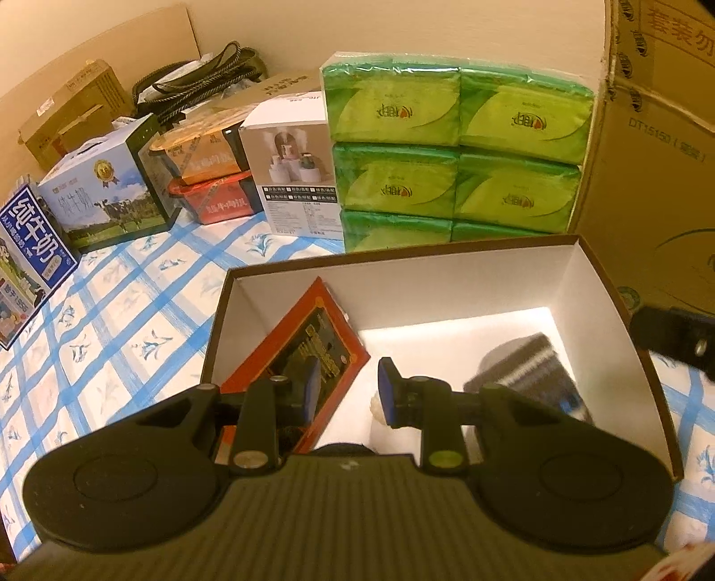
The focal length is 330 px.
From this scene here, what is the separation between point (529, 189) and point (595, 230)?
0.084 m

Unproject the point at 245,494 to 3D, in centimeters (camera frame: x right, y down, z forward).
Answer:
(-1.8, 3.7, 4.8)

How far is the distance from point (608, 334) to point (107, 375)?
1.924ft

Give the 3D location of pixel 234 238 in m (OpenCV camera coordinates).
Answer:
(-0.182, -0.071, 0.508)

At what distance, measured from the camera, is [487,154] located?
11.24 inches

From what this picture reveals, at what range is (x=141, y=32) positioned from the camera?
0.902m

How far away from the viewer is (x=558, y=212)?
0.295m

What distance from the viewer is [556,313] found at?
327mm

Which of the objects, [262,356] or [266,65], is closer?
[262,356]

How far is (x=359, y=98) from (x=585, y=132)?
0.724 ft

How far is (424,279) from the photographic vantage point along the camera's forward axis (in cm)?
30.3

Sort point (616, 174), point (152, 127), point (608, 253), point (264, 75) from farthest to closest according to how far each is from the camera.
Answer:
point (264, 75), point (152, 127), point (608, 253), point (616, 174)

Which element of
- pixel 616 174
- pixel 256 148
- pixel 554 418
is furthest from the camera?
pixel 256 148

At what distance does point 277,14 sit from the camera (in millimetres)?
846

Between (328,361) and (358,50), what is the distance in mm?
933

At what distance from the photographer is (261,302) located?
1.051 ft

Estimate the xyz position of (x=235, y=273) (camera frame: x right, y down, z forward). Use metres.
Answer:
(-0.104, -0.009, 0.293)

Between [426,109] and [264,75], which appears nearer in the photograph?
[426,109]

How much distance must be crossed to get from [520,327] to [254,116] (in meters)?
0.413

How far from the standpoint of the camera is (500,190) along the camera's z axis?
1.000 ft

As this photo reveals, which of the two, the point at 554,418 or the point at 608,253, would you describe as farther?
the point at 608,253

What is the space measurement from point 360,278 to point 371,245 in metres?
0.109

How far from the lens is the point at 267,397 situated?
88 mm
